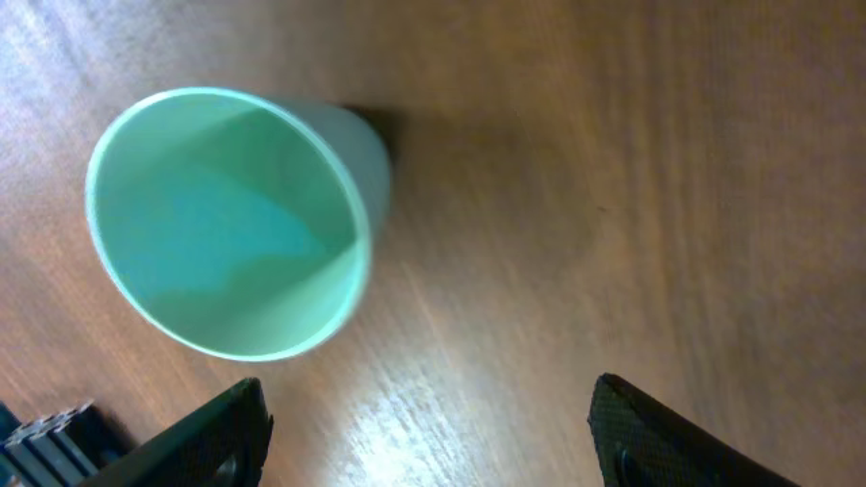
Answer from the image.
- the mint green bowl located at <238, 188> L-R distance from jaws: 7.4 centimetres to the left
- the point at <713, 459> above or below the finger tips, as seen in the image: below
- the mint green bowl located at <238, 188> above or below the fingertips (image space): above
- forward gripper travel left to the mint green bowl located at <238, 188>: 8.8 centimetres
